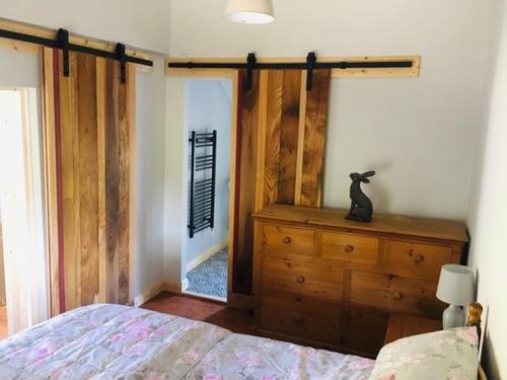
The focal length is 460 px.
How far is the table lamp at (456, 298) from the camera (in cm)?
228.7
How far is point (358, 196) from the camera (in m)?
3.279
